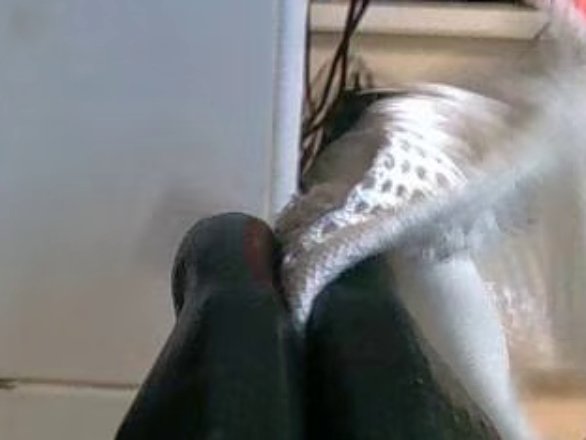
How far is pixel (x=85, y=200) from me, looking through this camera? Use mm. Relative to the camera, pixel (x=85, y=200) sits at a depth of 276 mm.
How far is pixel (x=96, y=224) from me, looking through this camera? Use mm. Relative to the camera, pixel (x=96, y=224) sits at a depth of 280 mm.
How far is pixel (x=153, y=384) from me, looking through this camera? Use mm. Relative to the camera, pixel (x=153, y=384) sits at a depth of 66 mm.
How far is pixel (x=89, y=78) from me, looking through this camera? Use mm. Relative to the camera, pixel (x=89, y=78) sits at a depth of 264 mm.
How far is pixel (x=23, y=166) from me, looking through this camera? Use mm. Relative to the camera, pixel (x=23, y=166) sits at a depth of 269 mm.
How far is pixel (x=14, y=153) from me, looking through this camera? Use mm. Relative to the camera, pixel (x=14, y=153) sits at a depth of 267 mm.
